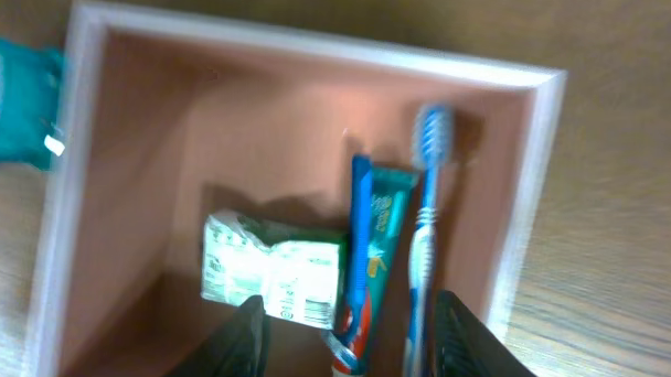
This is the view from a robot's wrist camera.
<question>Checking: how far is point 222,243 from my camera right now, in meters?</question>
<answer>I'd estimate 0.214 meters.</answer>
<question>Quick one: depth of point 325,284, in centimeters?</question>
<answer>It's roughly 19.9 centimeters from the lens.</answer>
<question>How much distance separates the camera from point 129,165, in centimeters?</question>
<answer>It's roughly 19.8 centimeters from the lens.</answer>
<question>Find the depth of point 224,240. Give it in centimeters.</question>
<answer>It's about 21.3 centimeters away.</answer>
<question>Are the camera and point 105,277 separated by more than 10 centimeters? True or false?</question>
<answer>true</answer>
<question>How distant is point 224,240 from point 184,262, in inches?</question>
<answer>The distance is about 2.3 inches.</answer>
